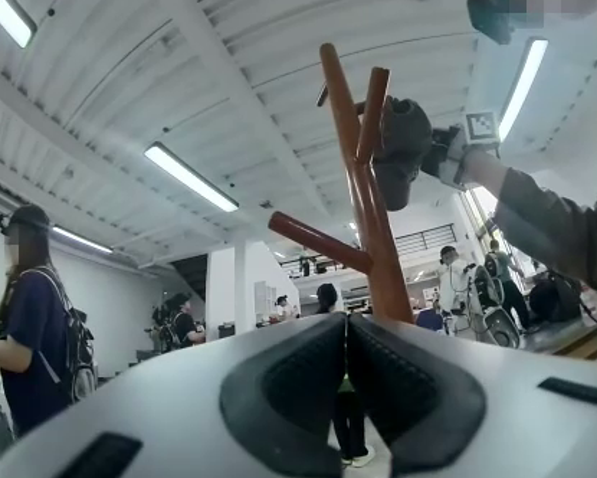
Give the pixel coordinates of the stand. (Use "not visible" if it's out of view.) Answer: 361,205
The spot at pixel 248,150 to the spot at pixel 452,349, how far? Round it. Answer: 2.4 metres
